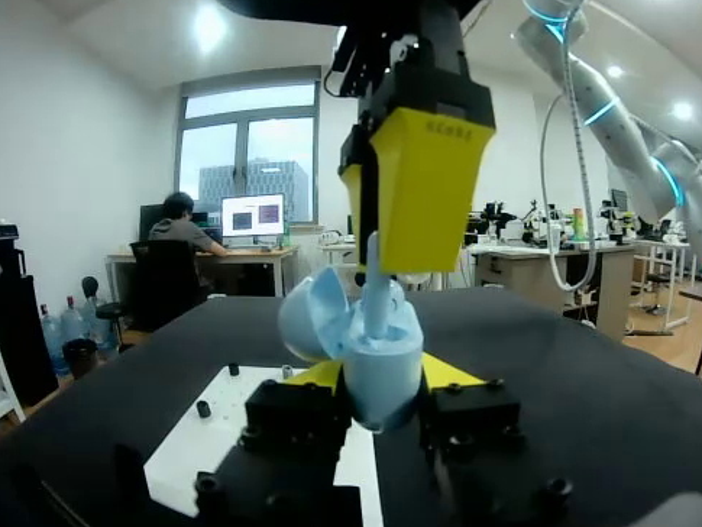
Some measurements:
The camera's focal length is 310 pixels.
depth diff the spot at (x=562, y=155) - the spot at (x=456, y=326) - 2.18 metres
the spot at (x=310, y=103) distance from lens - 2.74 metres
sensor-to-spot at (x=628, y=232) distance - 1.33 metres
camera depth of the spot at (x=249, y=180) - 2.87 metres
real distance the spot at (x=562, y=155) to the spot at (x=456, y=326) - 3.31 metres
